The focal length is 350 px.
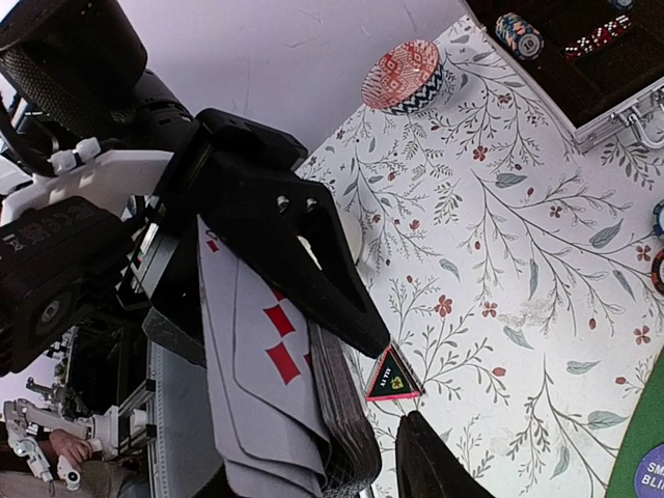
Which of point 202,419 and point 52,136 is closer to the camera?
point 52,136

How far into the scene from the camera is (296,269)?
4.38 inches

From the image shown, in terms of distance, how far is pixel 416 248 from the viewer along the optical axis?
0.359 meters

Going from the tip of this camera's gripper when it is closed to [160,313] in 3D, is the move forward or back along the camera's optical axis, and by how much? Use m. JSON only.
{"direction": "forward", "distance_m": 0.034}

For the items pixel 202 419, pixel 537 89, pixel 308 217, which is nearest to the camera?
pixel 308 217

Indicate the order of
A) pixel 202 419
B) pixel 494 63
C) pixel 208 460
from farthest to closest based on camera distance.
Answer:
pixel 202 419 → pixel 208 460 → pixel 494 63

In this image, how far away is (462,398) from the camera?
0.872ft

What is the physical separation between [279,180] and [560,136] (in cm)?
28.9

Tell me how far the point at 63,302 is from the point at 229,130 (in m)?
0.078

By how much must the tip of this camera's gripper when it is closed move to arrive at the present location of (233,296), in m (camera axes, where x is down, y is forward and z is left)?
(-0.038, 0.004, 0.030)

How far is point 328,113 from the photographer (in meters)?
0.592

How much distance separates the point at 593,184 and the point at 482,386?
0.196 m

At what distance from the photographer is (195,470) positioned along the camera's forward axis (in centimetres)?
49.3

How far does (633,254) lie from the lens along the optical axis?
0.667 ft

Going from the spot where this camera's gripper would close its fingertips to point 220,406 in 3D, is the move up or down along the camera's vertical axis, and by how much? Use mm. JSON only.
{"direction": "up", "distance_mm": 18}

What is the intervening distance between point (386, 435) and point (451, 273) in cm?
16.6

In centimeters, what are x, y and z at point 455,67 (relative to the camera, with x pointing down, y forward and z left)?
(-23.7, 40.8, -16.1)

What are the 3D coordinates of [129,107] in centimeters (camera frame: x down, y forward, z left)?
(-6.6, 14.0, 9.7)

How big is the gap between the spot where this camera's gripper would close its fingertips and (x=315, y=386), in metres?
0.016

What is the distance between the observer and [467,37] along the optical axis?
0.410m

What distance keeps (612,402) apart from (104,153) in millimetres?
316

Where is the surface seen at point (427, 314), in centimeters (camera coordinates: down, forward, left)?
(6.3, 32.1, -8.9)

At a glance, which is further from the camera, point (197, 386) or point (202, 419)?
point (197, 386)

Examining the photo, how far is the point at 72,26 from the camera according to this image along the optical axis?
90mm

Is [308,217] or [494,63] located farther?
[494,63]

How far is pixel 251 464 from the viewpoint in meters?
0.067

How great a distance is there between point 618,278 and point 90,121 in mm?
343
